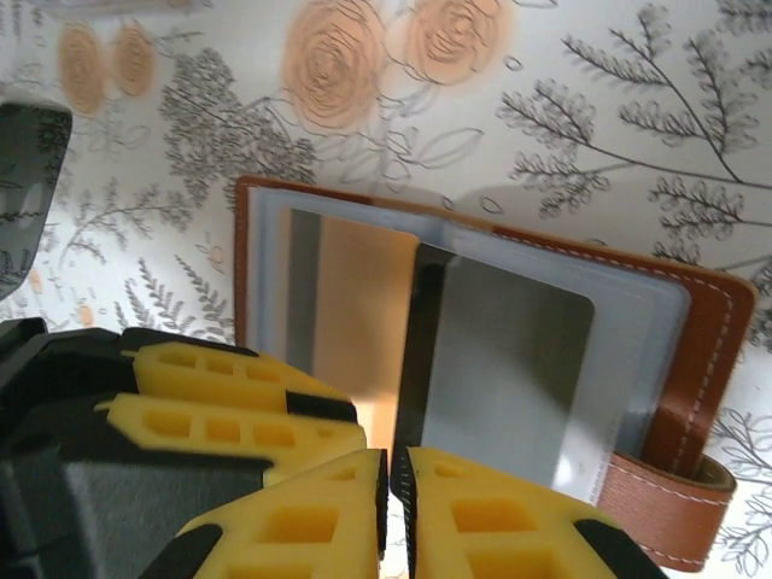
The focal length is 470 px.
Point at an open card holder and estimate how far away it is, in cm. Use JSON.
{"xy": [676, 508], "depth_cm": 9.8}
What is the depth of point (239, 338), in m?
0.184
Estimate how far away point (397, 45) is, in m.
0.136
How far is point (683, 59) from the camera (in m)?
0.103
